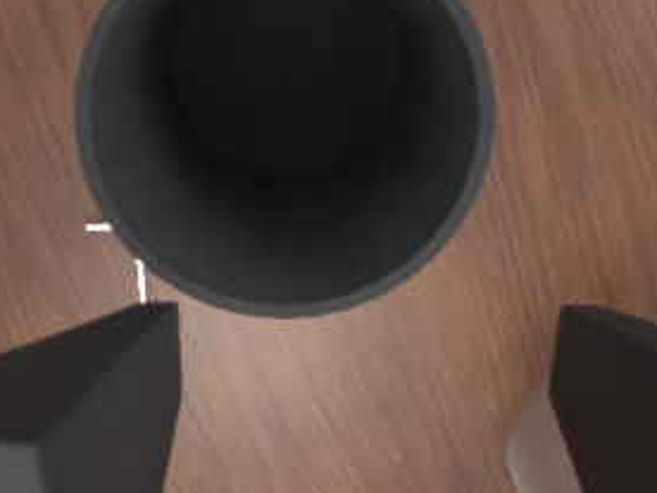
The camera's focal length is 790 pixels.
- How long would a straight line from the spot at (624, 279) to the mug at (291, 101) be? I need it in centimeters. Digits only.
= 13.5
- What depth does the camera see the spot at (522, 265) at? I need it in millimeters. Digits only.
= 266
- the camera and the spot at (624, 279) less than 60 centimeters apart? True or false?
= True
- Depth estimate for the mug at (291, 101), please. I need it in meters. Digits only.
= 0.239
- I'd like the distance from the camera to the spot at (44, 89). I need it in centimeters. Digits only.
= 23.8
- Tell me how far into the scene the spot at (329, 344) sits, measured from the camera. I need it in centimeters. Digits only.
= 27.2
